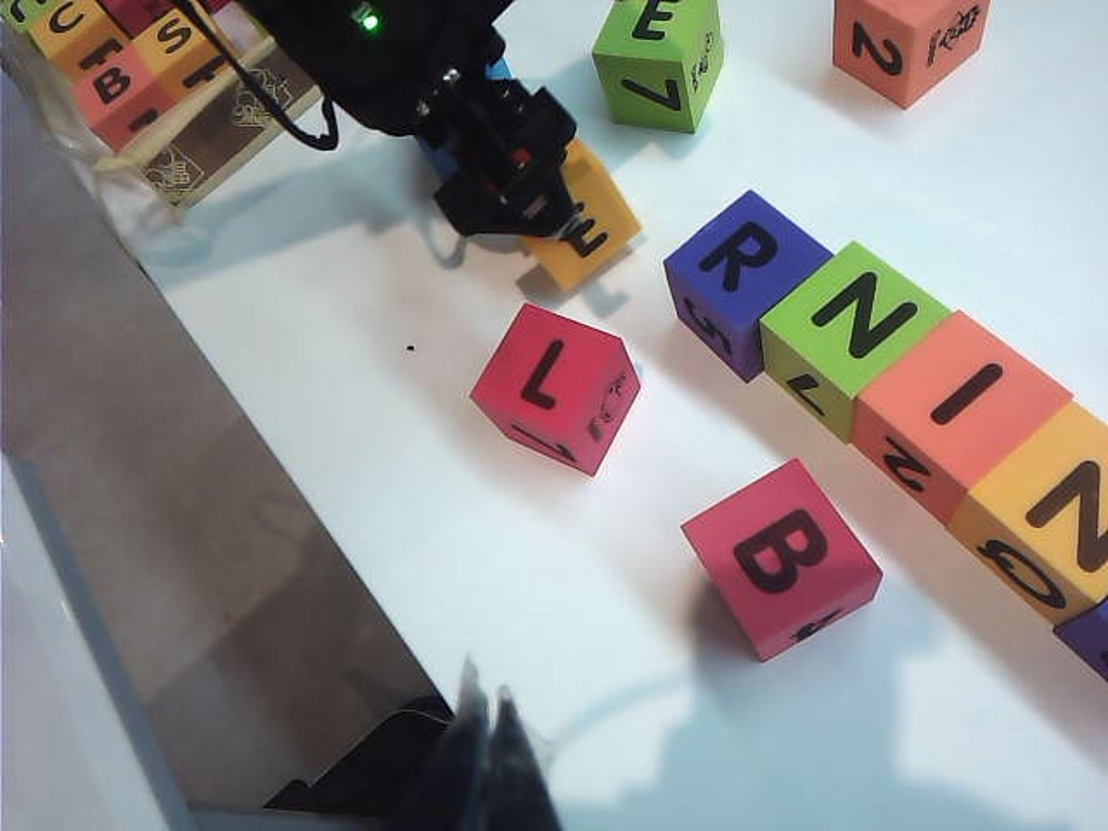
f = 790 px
Suppose the image were accidentally flipped top-to-bottom. On which side of centre would the orange block at (959, 402) then be, left or right?
right
In a horizontally flipped copy of this image, which side of the orange block at (959, 402) would the purple block at (748, 258) be on, right or left?
right
Suppose the image is mirrored across its horizontal midline. Is the purple block at (748, 258) then right or left of centre?
right
